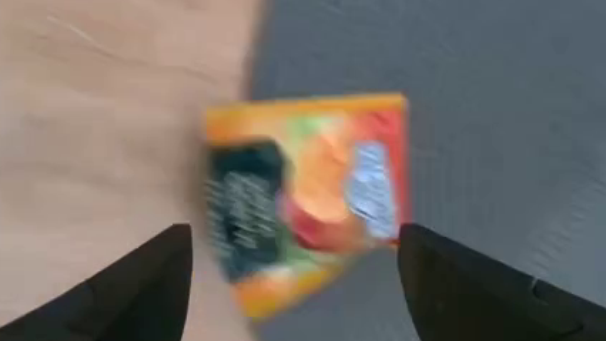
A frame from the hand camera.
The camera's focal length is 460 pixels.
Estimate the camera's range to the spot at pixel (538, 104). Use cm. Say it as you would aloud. twenty-one centimetres
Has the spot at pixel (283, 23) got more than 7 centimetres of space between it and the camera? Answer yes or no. yes
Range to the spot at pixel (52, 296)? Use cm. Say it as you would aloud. thirteen centimetres
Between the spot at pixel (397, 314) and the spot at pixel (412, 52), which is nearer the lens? the spot at pixel (412, 52)
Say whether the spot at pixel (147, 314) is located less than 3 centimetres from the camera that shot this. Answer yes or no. no
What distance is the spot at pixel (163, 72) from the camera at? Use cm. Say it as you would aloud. thirteen centimetres
